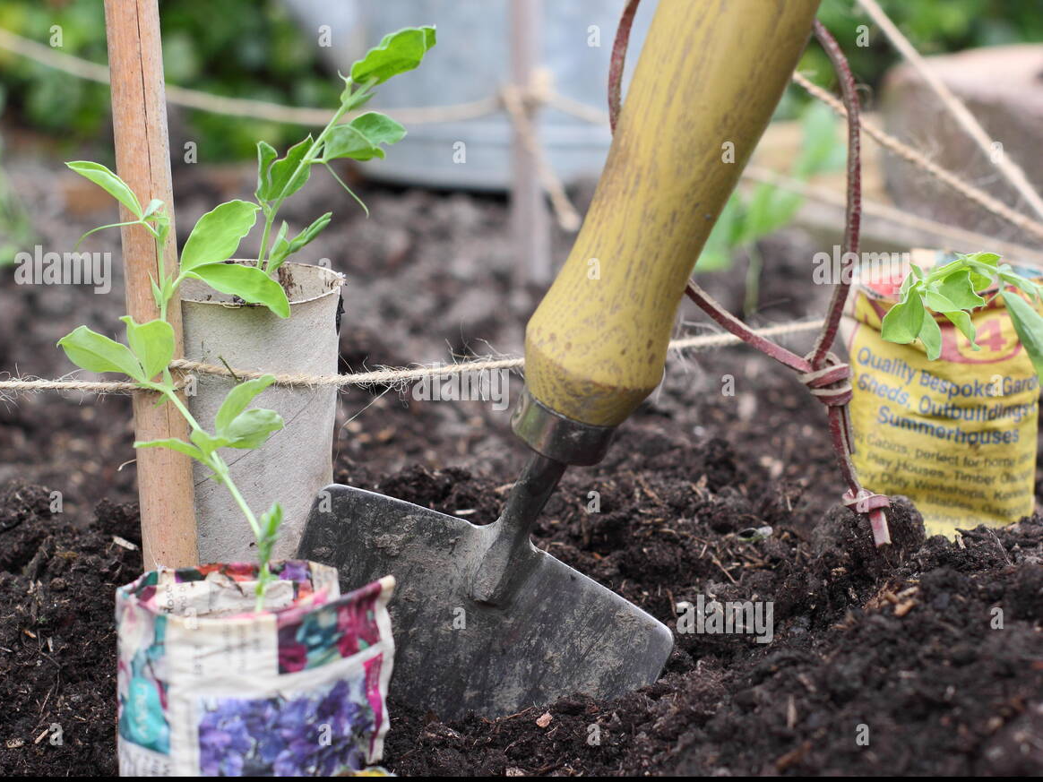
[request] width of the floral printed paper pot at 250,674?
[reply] It measures about 5.5 cm.
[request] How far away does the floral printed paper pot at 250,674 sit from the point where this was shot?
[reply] Roughly 33.7 cm.
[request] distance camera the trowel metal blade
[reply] It's about 41.8 cm away.
